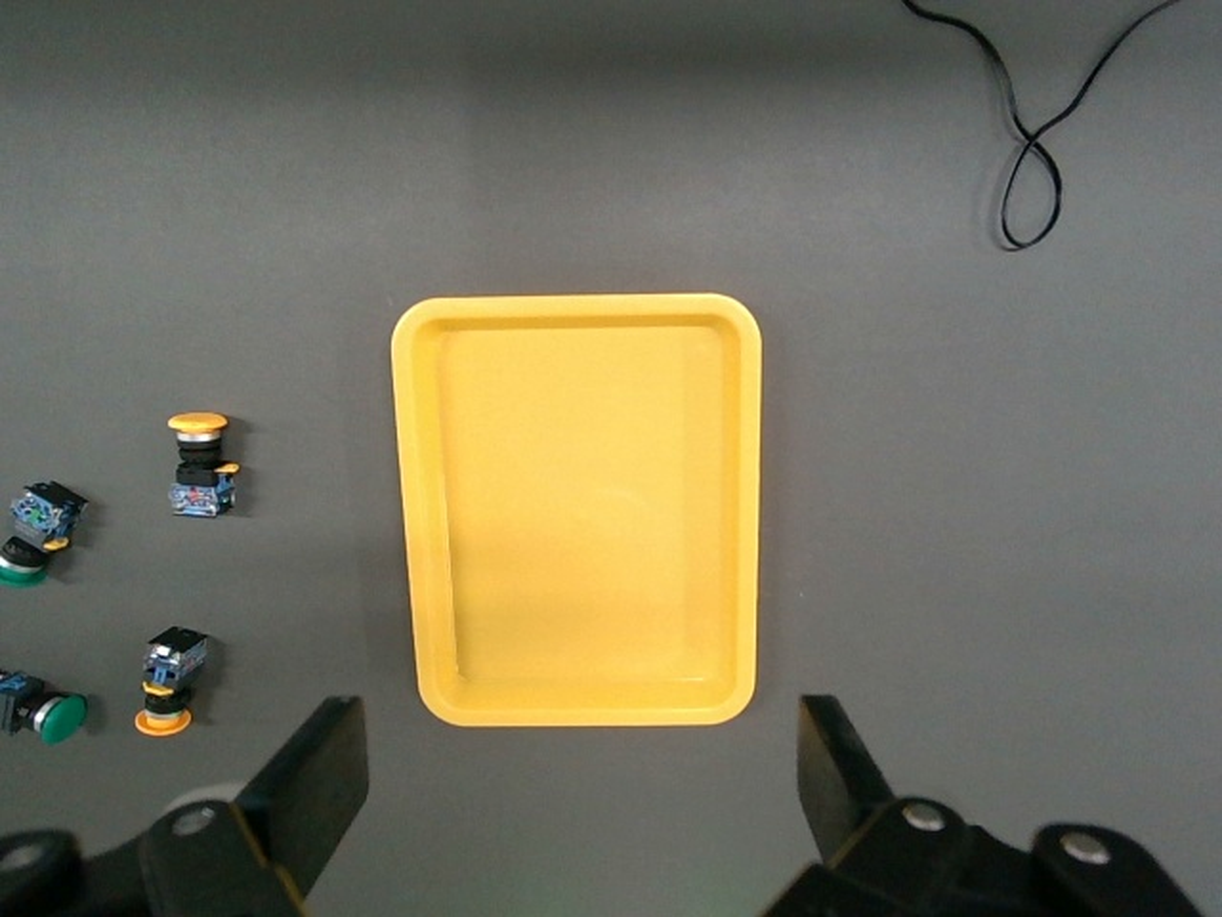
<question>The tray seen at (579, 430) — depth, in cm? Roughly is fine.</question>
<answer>57 centimetres</answer>
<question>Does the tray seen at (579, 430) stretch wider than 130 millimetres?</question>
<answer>yes</answer>
